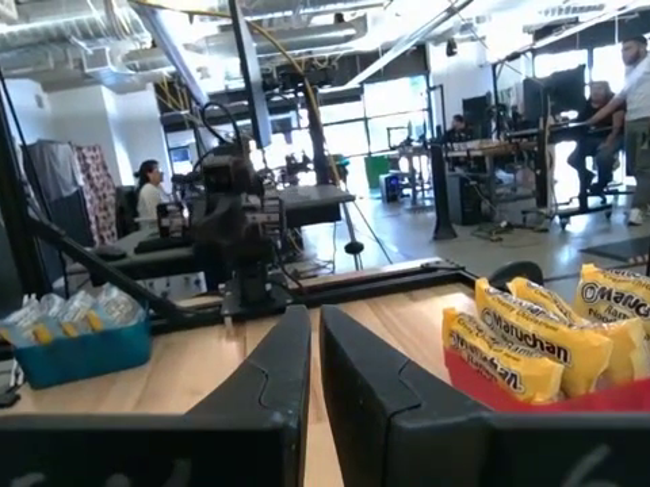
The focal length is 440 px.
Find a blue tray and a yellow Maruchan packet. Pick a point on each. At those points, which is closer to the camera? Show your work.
Blue tray: pixel (91, 356), depth ≈ 62.5 cm
Yellow Maruchan packet: pixel (524, 372), depth ≈ 31.8 cm
Compare the depths: 31.8 < 62.5
Closer to the camera: yellow Maruchan packet
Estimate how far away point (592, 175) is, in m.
4.354
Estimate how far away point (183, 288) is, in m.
1.238
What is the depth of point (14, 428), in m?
0.035
